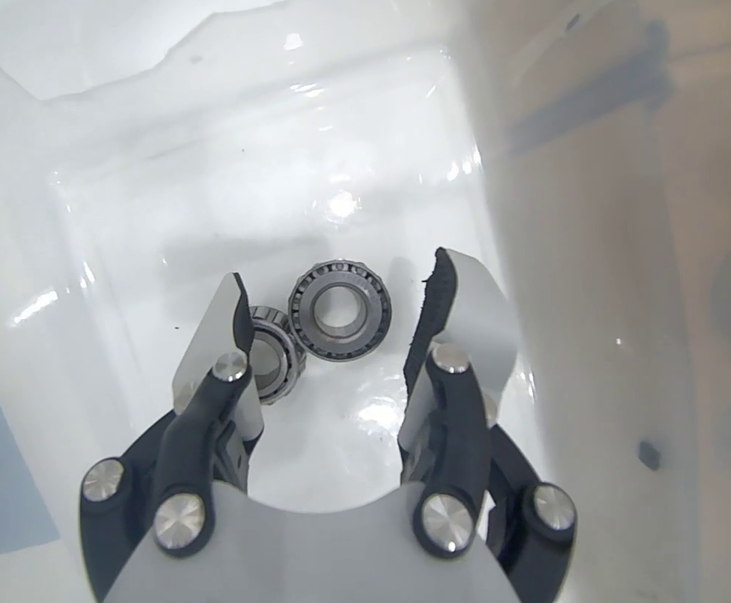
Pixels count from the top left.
What's the depth to the larger bearing at <340, 312> in inches? A rough figure will do. Reply in plain English.

5 inches or so.

Tell me the distance from the viewpoint to the smaller bearing at <268, 354>. Use inches. A rough figure will do. Reply in plain English.

Roughly 5 inches.

i need the depth for the surface at <686, 185>
Use inches. A rough figure will do. Reply in plain English.

I'd estimate 3 inches.

What's the camera's distance to the surface at <702, 380> in inches? A rough figure will do. Reply in plain English.

Close to 3 inches.

Find the distance between the surface at <692, 562> and the camera. Use inches. A rough figure will do. Reply in plain English.

That's 4 inches.

Can you measure the surface at <686, 185> to the larger bearing at <340, 312> in inches? A rough figure will do. Reply in plain English.

Best guess: 4 inches.

distance the surface at <228, 598> and the smaller bearing at <268, 354>
Use inches. A rough figure will do. Reply in plain English.

About 3 inches apart.

Judging from the image, how far is the surface at <702, 380> from the surface at <324, 520> in inches? A rough figure will do. Reply in plain English.

I get 4 inches.

